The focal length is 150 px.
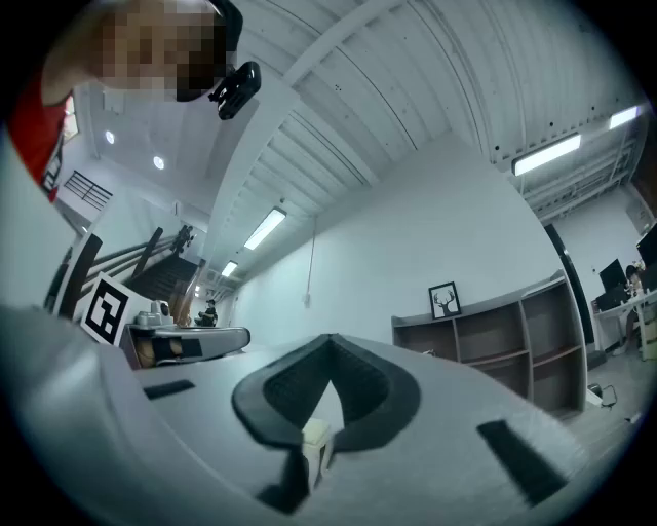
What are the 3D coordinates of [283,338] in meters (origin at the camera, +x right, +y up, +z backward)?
(-0.543, -0.941, -1.691)

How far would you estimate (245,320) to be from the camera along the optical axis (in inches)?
115.56

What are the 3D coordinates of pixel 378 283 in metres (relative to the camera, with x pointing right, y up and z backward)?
(0.362, -0.173, -1.110)

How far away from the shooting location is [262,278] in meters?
3.083

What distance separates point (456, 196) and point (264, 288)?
303.1cm

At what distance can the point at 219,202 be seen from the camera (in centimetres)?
183.0

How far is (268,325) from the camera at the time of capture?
2.095 meters

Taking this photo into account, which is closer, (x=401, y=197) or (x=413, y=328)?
(x=413, y=328)

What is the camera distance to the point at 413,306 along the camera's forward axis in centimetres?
85.4

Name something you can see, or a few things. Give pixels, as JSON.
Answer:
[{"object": "shelf", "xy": [494, 338]}]

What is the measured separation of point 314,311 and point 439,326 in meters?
1.105

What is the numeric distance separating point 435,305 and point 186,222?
12.812 feet

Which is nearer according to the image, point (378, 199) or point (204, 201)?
point (378, 199)

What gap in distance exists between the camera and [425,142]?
1.226m

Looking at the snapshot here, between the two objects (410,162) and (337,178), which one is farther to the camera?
(337,178)

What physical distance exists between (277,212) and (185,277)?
2514 mm

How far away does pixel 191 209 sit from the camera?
2.378 metres

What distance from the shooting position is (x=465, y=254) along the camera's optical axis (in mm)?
730
